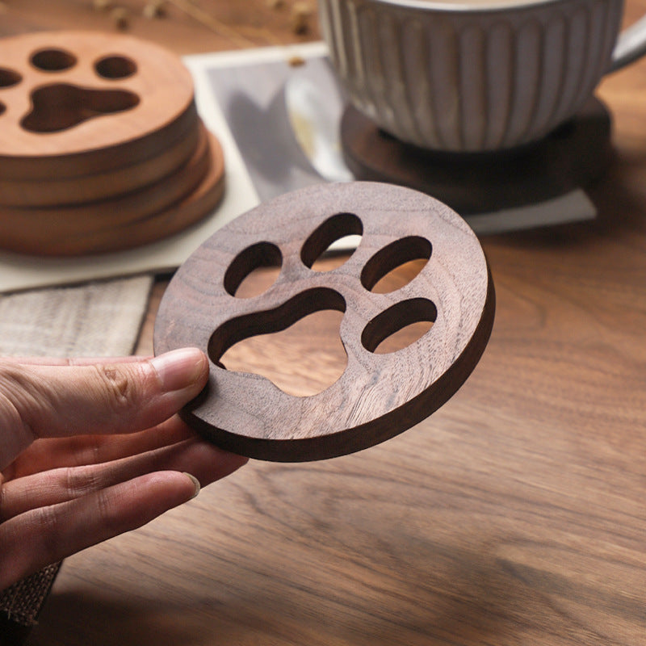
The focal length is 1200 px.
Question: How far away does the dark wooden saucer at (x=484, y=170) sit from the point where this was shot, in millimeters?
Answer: 452

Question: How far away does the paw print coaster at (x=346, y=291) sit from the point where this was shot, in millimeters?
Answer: 348

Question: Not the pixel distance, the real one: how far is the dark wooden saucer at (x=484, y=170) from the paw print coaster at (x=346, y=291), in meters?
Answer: 0.127

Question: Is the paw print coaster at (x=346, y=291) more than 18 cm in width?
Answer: No.

